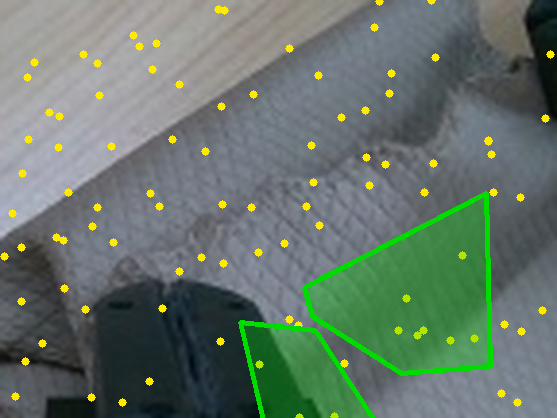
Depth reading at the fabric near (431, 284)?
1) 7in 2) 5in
2

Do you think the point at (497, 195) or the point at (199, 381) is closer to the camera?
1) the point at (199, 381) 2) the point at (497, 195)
1

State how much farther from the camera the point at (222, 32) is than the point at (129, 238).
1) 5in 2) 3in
2

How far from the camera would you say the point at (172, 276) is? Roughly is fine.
4in

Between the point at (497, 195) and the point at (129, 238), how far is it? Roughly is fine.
2in

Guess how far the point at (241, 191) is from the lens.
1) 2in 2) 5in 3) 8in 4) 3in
2

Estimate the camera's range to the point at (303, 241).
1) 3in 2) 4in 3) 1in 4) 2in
2

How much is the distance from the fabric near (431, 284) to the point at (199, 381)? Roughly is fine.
2in

